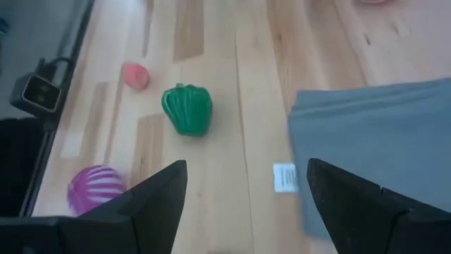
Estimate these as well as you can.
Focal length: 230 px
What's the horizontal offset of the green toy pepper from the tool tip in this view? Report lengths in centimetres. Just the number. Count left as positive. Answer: 4.9
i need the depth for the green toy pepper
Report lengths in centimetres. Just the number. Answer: 22.5
